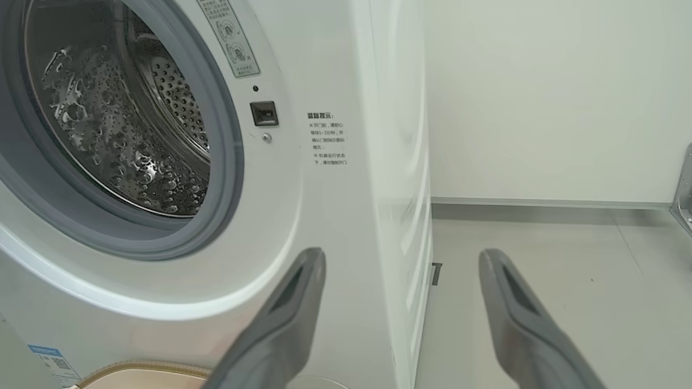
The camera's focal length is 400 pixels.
[INFO] the white washing machine located at (363, 176) camera depth: 317 millimetres
[INFO] depth order pixel (477, 326) vs pixel (528, 3) - farther: pixel (528, 3)
[INFO] camera depth of pixel (56, 53): 497 millimetres
[INFO] pixel (661, 126) distance from lens: 755 millimetres
[INFO] pixel (453, 207) camera distance: 1052 millimetres
[INFO] pixel (477, 326) to the white washing machine located at (363, 176) dist: 452 millimetres
[INFO] viewer distance to pixel (398, 221): 426 millimetres
[INFO] real distance pixel (661, 126) to pixel (453, 207): 485 millimetres
